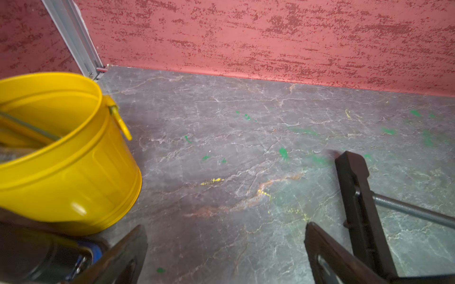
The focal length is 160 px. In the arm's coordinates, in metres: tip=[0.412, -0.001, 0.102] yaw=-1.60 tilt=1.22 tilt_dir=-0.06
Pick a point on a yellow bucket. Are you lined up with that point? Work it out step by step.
Yellow bucket: at (74, 171)
Where the gripper would land if lowered straight down: (216, 259)
Gap right in the picture ≈ -0.107 m
Gap up in the picture ≈ 0.034 m
Picture right, in the arm's axes = (cos(yaw), sin(yaw)) = (cos(-1.60), sin(-1.60)) = (-0.029, -1.000)
Picture up, in the arm's axes = (-sin(yaw), cos(yaw)) = (1.000, -0.029)
Move = gap right · picture right + gap up · picture up = -0.107 · (-0.029, -1.000) + 0.034 · (1.000, -0.029) = (0.037, 0.106) m
Goal = tip + move = (0.412, -0.001) + (0.037, 0.106) = (0.449, 0.105) m
Distance to move = √(0.037² + 0.106²) = 0.112 m
Lined up (within 0.02 m)? 0.112 ≥ 0.02, so no
